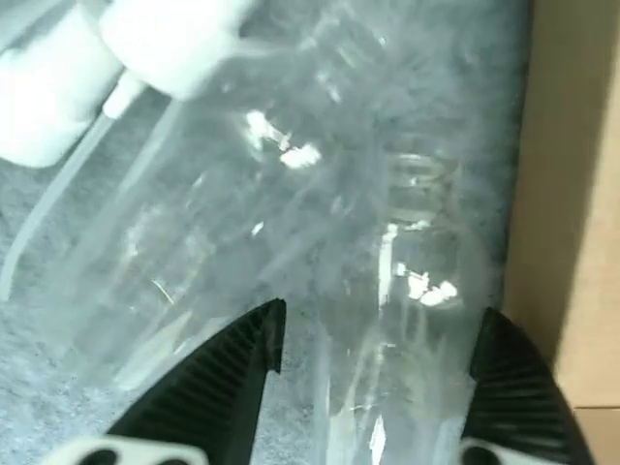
(1) If I drew a straight line from the spot at pixel (x=51, y=356) to the spot at pixel (x=390, y=286), how long would it be?
A: 26 centimeters
B: 50 centimeters
C: 7 centimeters
D: 13 centimeters
Solution: D
(2) how far away is the spot at pixel (x=491, y=48) from the spot at pixel (x=458, y=325)
A: 8 centimeters
B: 16 centimeters
C: 4 centimeters
D: 30 centimeters
Solution: A
(3) Tell me how much more distant the spot at pixel (x=444, y=295) is than the spot at pixel (x=491, y=48).
A: 2 centimeters
B: 1 centimeter
C: 7 centimeters
D: 4 centimeters
Solution: D
(4) Distance, the spot at pixel (x=444, y=295) to the spot at pixel (x=170, y=69)?
A: 4 centimeters
B: 10 centimeters
C: 45 centimeters
D: 21 centimeters
Solution: B
(5) Determine whether the spot at pixel (x=458, y=325) is positioned at a distance of less than 10 centimeters from the camera.
A: Yes
B: No
Solution: B
(6) Which is the more faraway one, the spot at pixel (x=390, y=286) or the spot at pixel (x=441, y=17)?
A: the spot at pixel (x=390, y=286)
B: the spot at pixel (x=441, y=17)
Solution: A
(7) The spot at pixel (x=51, y=356) — depth?
A: 17 centimeters
B: 8 centimeters
C: 76 centimeters
D: 36 centimeters
Solution: A
